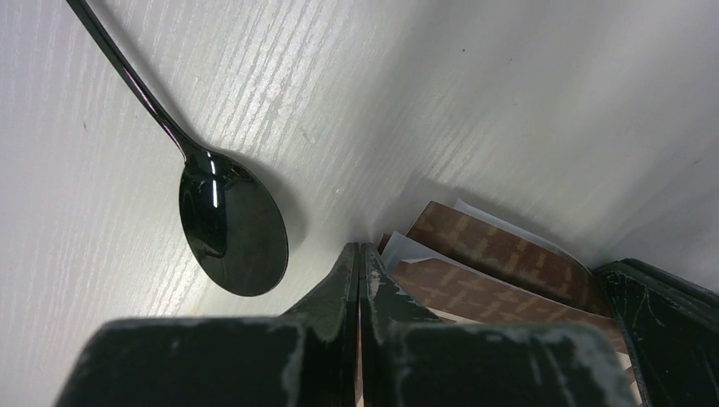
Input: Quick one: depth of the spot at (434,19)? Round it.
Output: 0.11 m
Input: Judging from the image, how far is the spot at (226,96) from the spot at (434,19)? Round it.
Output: 0.07 m
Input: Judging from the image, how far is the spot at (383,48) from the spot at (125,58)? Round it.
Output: 0.08 m
